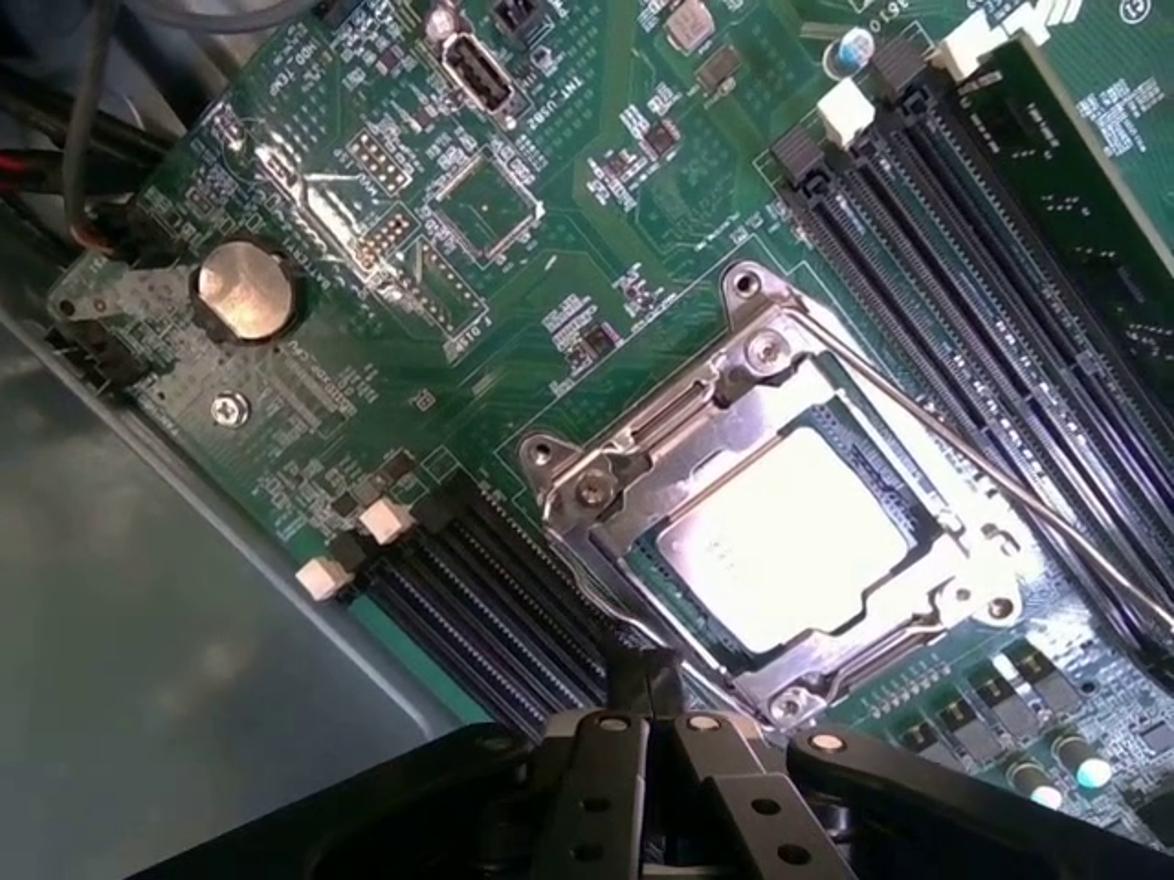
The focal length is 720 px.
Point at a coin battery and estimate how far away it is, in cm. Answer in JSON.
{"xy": [244, 294], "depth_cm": 14.8}
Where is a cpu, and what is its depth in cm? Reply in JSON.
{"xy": [786, 538], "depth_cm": 15.4}
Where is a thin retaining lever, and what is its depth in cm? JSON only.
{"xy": [1000, 481], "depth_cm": 13.3}
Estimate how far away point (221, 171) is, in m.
0.146
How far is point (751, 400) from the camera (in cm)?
14.5
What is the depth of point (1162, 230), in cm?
14.0
